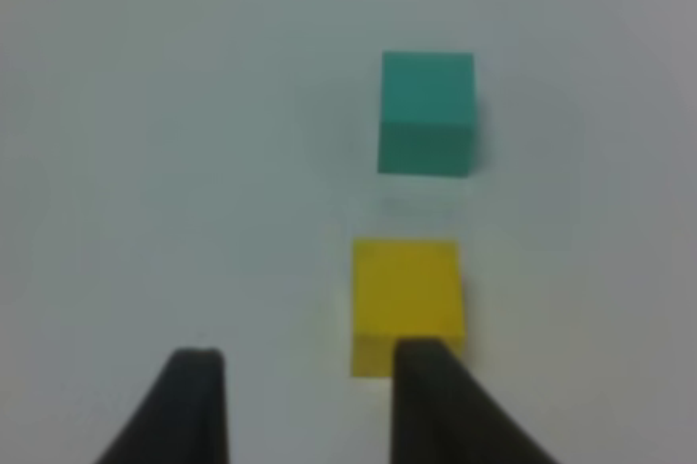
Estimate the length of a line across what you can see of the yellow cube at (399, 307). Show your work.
Physical size ≈ 4.1 cm
Edges: (352, 307), (463, 307)
Size in pixels = 463 - 352 = 111 px
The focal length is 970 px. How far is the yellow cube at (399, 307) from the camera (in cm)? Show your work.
Depth = focal length × physical size / size in pixels = 970 × 4.1 / 111 = 35.8 cm
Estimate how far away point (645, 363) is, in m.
0.374
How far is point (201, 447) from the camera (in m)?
0.094
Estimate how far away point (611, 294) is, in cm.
39.2
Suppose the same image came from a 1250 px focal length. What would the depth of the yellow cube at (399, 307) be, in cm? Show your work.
Depth = focal length × physical size / size in pixels = 1250 × 4.1 / 111 = 46.2 cm
